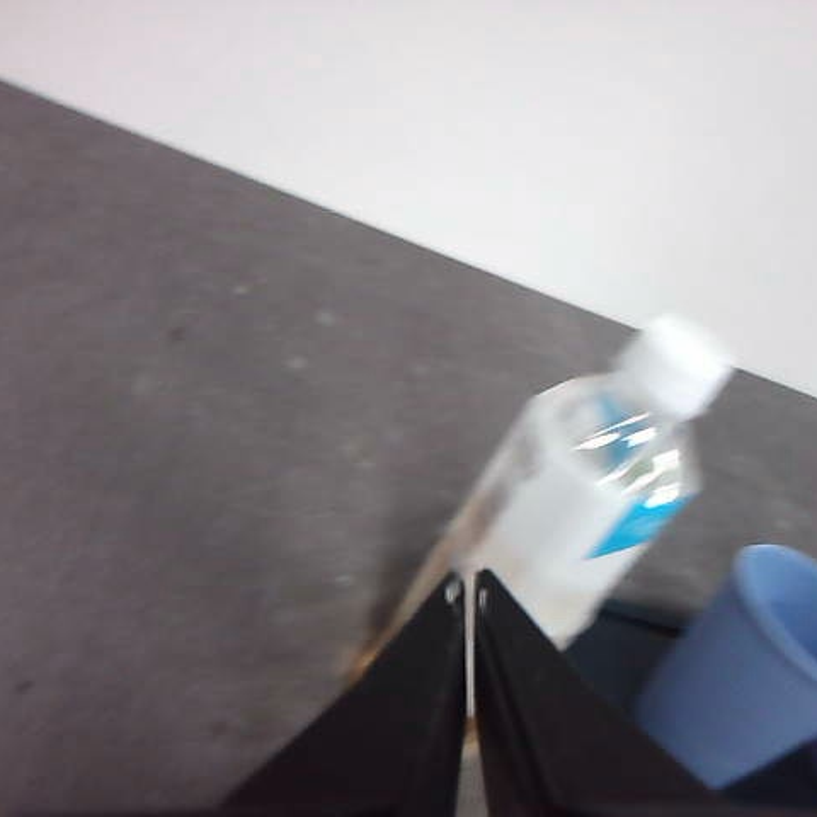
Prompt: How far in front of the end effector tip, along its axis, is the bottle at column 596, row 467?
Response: 11 centimeters.

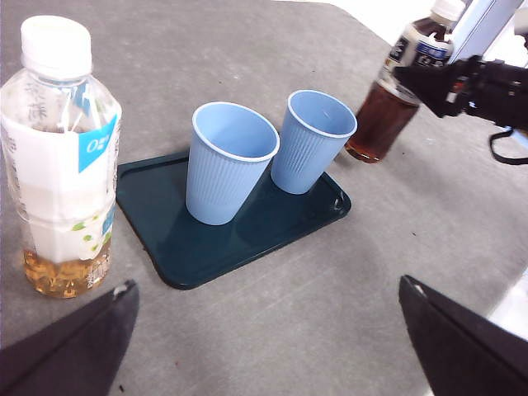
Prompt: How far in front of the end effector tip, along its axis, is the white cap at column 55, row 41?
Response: 8 centimeters.

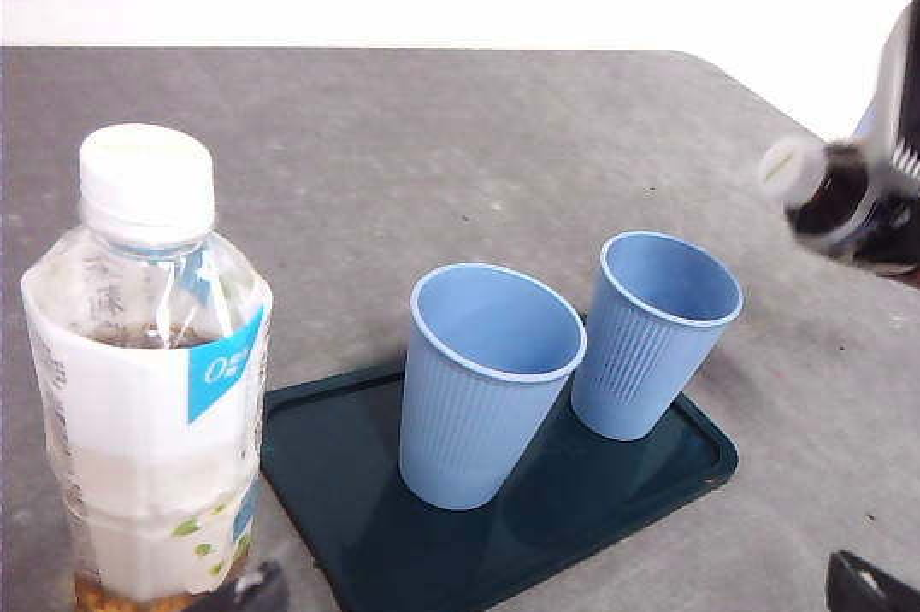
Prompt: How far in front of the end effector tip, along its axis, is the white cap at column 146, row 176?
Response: 9 centimeters.

